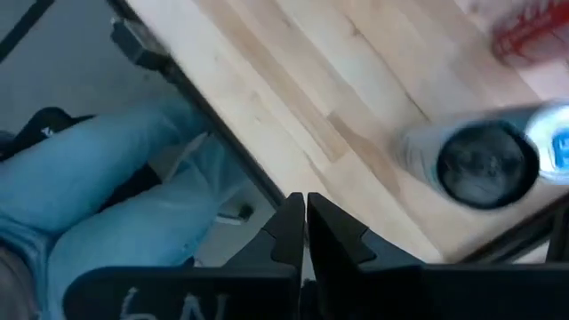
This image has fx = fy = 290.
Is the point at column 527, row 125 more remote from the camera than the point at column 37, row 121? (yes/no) No.
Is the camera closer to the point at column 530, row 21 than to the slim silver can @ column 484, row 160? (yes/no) No.
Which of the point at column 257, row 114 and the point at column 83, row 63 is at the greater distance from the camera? The point at column 83, row 63.
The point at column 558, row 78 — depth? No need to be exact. 11 inches.
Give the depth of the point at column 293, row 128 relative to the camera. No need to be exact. 14 inches.
